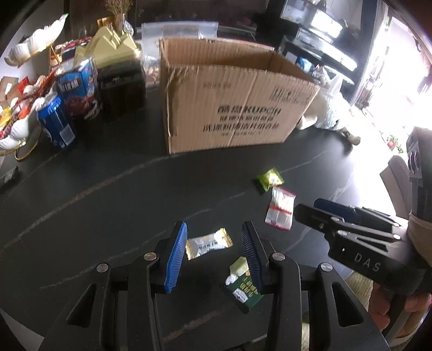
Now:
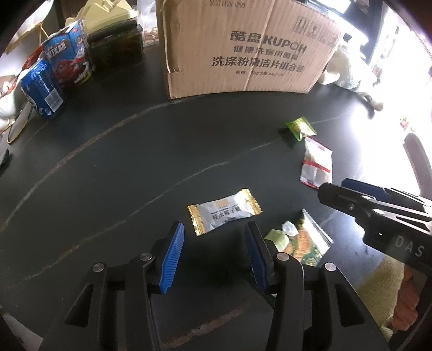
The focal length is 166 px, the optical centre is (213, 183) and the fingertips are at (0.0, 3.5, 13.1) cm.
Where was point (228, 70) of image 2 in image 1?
[215, 134]
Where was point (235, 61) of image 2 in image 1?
[221, 127]
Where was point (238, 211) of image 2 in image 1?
[216, 244]
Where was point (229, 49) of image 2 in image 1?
[216, 118]
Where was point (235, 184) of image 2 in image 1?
[216, 225]
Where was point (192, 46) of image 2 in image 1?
[188, 118]
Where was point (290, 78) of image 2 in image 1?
[267, 134]
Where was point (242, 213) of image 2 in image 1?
[219, 245]
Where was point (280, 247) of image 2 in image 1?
[244, 269]
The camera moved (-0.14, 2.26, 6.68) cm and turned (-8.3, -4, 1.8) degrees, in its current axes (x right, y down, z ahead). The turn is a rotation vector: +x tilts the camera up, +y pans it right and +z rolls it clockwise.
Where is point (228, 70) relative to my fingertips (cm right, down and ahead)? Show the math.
In image 1: (215, 134)
Lens distortion: too large to triangulate
Estimated depth ~ 16.2 cm
Right of the camera ~ 1.7 cm
Down from the camera ~ -13.2 cm
Offset = (right, down, depth) - fingertips = (1.7, -13.2, 16.2) - (0.0, 3.5, 13.1) = (1.7, -16.7, 3.1) cm
Would the fingertips close on that exact spot? no
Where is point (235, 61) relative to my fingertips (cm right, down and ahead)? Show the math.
In image 1: (221, 127)
Lens distortion: too large to triangulate
Estimated depth ~ 14.9 cm
Right of the camera ~ 2.5 cm
Down from the camera ~ -13.8 cm
Offset = (right, down, depth) - fingertips = (2.5, -13.8, 14.9) - (0.0, 3.5, 13.1) = (2.5, -17.3, 1.8) cm
Would the fingertips close on that exact spot? no
